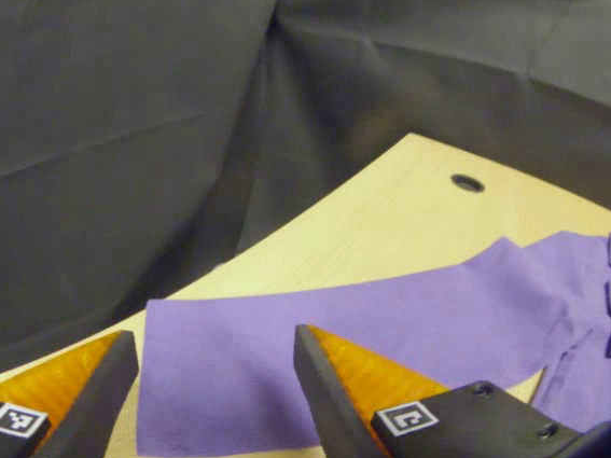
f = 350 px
farther from viewpoint the wooden table at (388, 234) vs the surface at (220, 30) - The surface at (220, 30).
Euclidean distance the tabletop at (468, 181) to the wooden table at (388, 234) - 24 cm.
distance from camera to the surface at (339, 172) - 93 cm.
the surface at (185, 291) distance from viewpoint - 27 cm.
